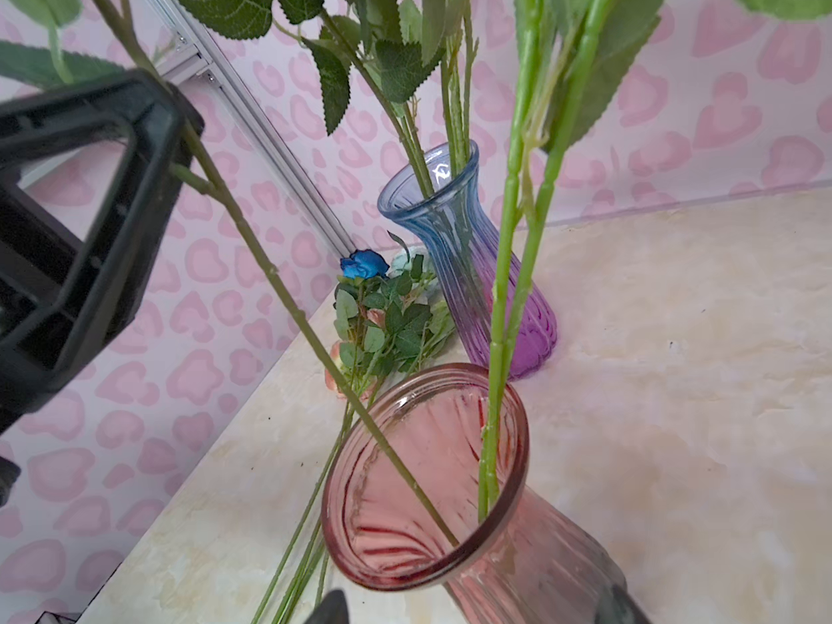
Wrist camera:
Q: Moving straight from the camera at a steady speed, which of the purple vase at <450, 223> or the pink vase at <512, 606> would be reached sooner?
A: The pink vase
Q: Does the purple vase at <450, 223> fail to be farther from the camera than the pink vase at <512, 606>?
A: No
